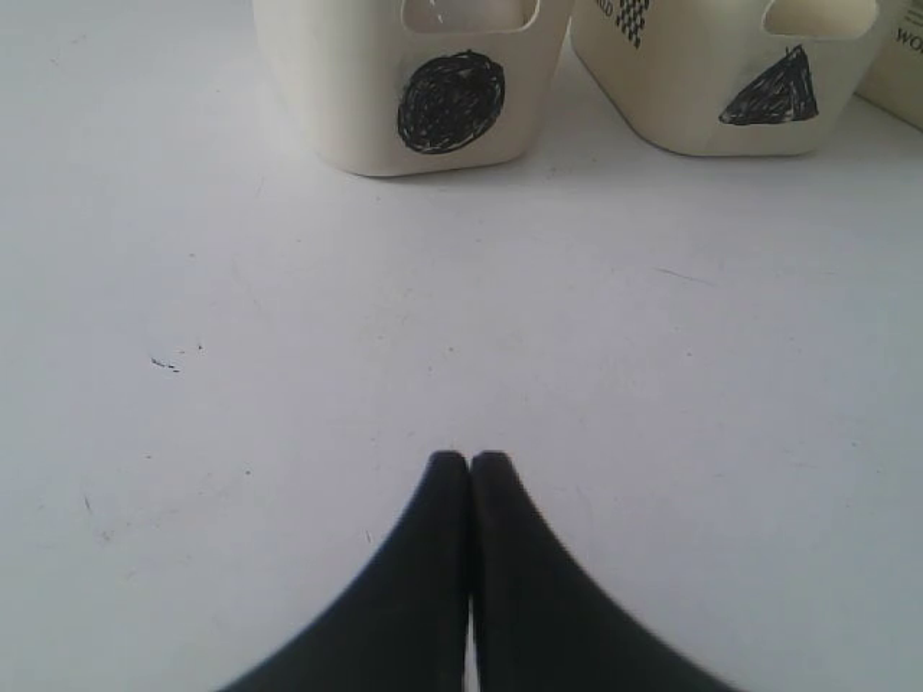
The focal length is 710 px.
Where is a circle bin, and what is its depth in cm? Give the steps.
Pixel: (392, 100)
Edge pixels: (281, 87), (547, 87)
Size in the image = 547 - 281 = 266 px
Actual size ≈ 18.0 cm
Depth = focal length * actual size / size in the image = 710 * 18.0 / 266 = 48.0 cm
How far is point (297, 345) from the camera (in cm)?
35.1
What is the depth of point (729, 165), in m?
0.554
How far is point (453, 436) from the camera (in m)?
0.319
